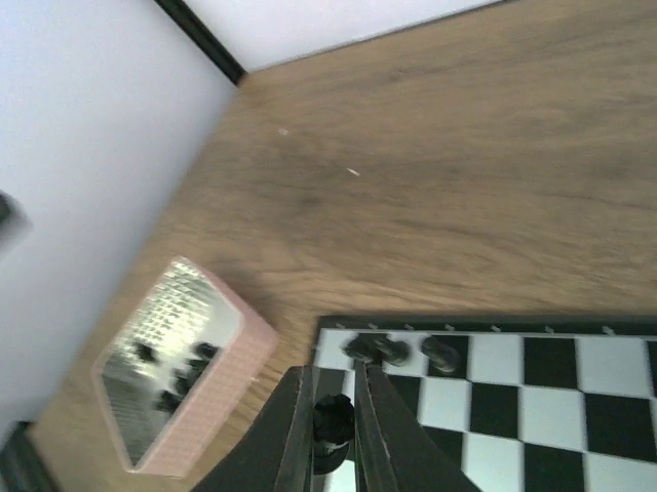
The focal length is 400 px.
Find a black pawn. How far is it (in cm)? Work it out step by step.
Location: (443, 358)
Endpoints: (432, 366), (446, 344)
Apparent size = sqrt((446 - 432)**2 + (366 - 344)**2) = 26 px
Real size ~ 1.7 cm
Depth = focal length * real size / apparent size = 400 * 1.7 / 26 = 26.2 cm
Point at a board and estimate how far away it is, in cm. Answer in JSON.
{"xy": [546, 407], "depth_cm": 23.2}
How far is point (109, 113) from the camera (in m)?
0.673
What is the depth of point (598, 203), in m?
0.289
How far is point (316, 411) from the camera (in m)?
0.070
